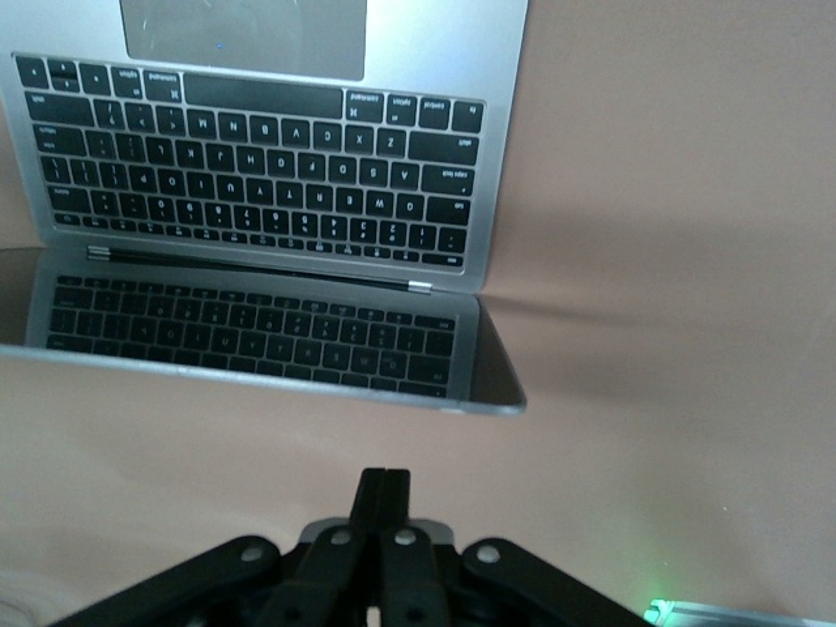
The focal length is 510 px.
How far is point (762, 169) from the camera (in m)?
0.299
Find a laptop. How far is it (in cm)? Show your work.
Location: (263, 176)
Endpoints: (30, 206), (494, 206)
Size in the image = 494 − 30 = 464 px
Actual size ≈ 30.4 cm
Depth = focal length × actual size / size in the image = 510 × 30.4 / 464 = 33.4 cm
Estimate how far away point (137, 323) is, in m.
0.265
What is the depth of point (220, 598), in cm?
9.8
